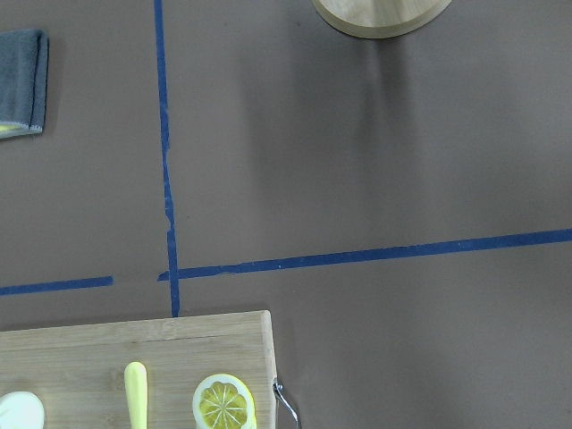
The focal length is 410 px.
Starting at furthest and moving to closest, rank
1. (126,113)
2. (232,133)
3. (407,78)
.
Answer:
(126,113) → (232,133) → (407,78)

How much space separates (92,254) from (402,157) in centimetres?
34.1

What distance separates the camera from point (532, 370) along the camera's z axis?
336mm

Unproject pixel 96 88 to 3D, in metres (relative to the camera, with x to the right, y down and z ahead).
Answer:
(-0.217, -0.143, 0.470)

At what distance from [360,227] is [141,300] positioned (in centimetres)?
23.8

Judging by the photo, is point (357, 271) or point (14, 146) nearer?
point (357, 271)

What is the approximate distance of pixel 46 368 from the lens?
0.43 metres

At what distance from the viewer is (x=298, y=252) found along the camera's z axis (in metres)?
0.39

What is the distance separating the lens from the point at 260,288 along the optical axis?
0.40 metres

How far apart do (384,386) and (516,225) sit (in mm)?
179

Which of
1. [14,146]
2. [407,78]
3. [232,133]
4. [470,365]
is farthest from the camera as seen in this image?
[14,146]

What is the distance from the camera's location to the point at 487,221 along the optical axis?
35.5 centimetres

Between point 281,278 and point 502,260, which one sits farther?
point 281,278

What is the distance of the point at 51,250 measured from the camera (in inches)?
18.35

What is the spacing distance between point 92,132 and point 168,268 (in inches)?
7.14

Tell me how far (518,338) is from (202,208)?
0.31 m

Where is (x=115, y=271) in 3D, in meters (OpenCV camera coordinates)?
(-0.183, 0.062, 0.442)

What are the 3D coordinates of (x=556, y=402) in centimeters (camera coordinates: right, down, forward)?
(21.6, 15.2, 33.0)

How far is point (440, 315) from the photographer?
357mm

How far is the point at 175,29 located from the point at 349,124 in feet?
0.73

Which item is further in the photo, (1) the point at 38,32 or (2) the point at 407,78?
(1) the point at 38,32

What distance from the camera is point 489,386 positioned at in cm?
34.3

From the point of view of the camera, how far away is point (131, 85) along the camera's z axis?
1.505 feet
